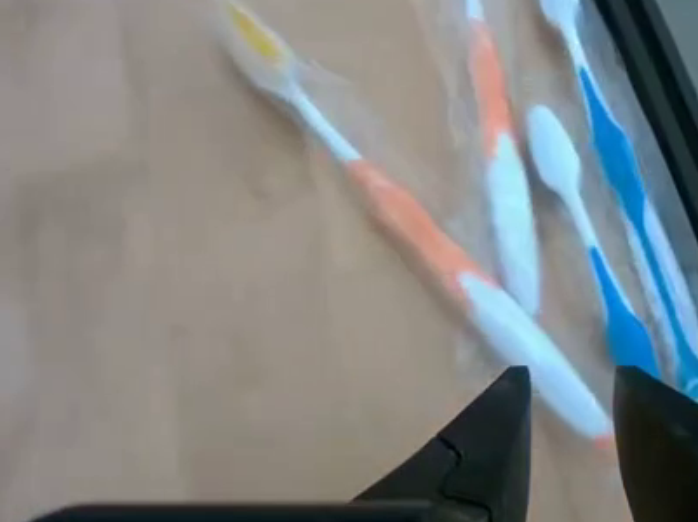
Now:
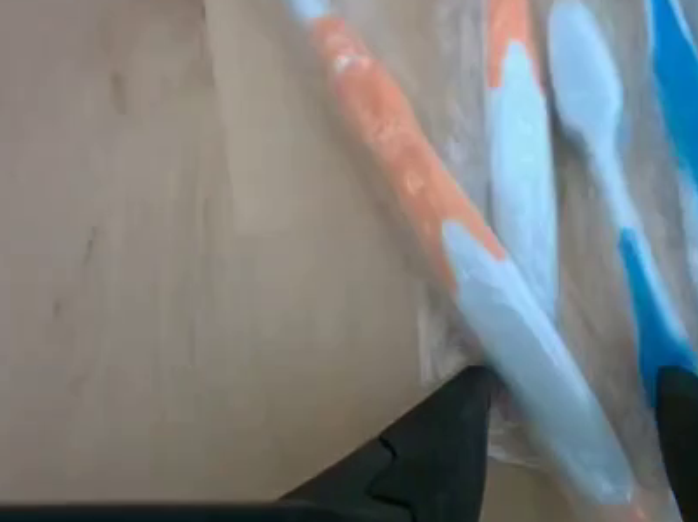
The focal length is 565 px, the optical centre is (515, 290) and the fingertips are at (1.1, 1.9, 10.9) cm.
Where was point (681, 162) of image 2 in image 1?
[620, 203]
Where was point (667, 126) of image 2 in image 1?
[608, 181]
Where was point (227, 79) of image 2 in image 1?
[321, 184]
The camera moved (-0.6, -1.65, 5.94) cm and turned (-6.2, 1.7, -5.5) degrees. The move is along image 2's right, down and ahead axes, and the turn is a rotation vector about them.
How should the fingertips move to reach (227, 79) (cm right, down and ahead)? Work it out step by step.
Match in image 1: (321, 184)
Lens distortion: small
Without the rotation = (321, 184) rotated by (6.2, -1.7, 5.5) degrees = (311, 98)
Shift in x = 311 - 227 = 84 px
Pixels from centre = 311 - 515 = -204 px
Depth = (focal length × move right - pixels from centre × move ahead) / shift = (565 × (-0.6) - (-204) × 5.94) / 84 = (-339 - (-1211.76)) / 84 = 872.76 / 84 = 10.4 cm
Right of the camera = (x - centre x) × depth / focal length = (227 - 515) × 10.4 / 565 = -5.3 cm
Down from the camera = (y - centre y) × depth / focal length = (79 - 290) × 10.4 / 565 = -3.9 cm
From the fingertips = (right, down, depth) - fingertips = (-5.3, -3.9, 10.4) - (1.1, 1.9, 10.9) = (-6.4, -5.8, -0.5) cm
Between the fingers? no
